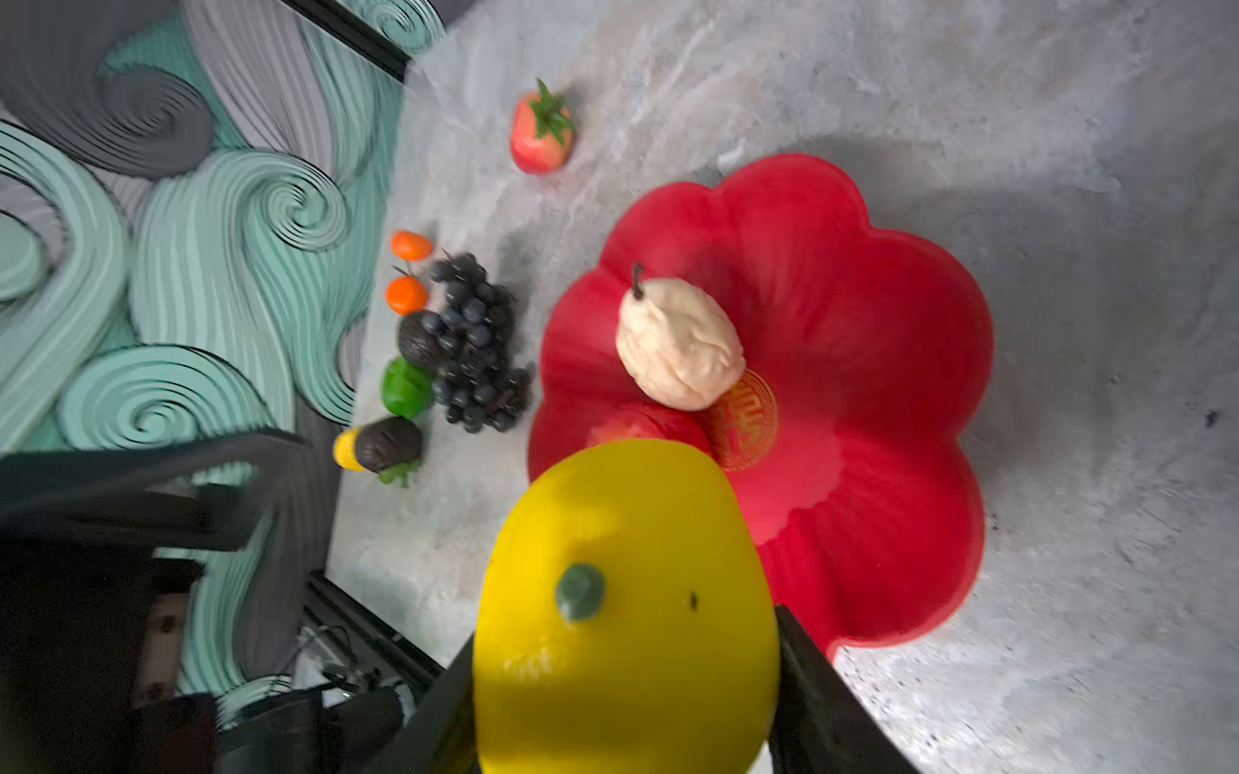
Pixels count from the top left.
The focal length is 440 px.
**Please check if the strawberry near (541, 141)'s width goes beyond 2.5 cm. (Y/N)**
Y.

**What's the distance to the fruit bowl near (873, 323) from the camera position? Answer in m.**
0.211 m.

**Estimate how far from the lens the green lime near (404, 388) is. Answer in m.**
0.452 m.

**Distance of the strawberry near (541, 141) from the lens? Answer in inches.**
14.9 in.

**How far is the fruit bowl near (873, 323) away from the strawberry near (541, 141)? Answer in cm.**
30.7 cm.

